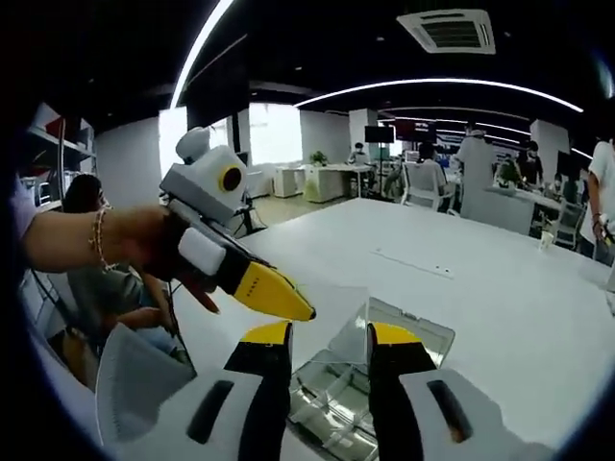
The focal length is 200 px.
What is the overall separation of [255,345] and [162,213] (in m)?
0.140

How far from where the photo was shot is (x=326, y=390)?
198mm

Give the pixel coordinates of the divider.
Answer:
(332, 303)

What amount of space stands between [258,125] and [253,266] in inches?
209.98

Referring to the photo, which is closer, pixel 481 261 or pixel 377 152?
pixel 481 261

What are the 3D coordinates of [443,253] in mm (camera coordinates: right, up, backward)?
(408, -66, -596)

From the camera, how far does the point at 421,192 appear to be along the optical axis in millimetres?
2061

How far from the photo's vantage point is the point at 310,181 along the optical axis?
4.183 m

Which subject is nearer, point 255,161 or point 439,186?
point 439,186

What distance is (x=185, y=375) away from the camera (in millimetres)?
222

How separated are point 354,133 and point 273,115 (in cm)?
268.8

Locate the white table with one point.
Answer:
[500,288]

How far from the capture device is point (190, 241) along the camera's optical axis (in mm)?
111

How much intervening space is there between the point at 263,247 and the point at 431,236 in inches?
25.37

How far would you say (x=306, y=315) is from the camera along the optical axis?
0.109 m

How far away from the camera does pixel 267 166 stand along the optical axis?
15.853 ft

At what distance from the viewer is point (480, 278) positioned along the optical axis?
0.438 metres

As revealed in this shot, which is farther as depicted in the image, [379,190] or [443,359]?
[379,190]

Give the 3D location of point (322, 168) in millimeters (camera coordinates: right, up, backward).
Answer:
(-2, 1332, -4000)

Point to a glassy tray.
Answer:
(408, 327)
